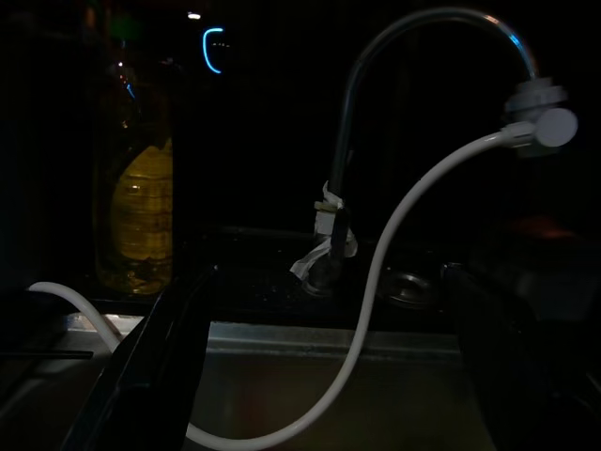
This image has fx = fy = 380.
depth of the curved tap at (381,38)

That's 32.0 centimetres.

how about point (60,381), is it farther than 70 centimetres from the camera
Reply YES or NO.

NO

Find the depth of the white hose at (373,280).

It's roughly 36.1 centimetres from the lens.

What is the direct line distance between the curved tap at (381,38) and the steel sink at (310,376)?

Just about 31.7 centimetres.

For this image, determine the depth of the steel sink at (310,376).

Close to 37.3 centimetres.

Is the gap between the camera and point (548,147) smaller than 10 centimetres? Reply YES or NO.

NO

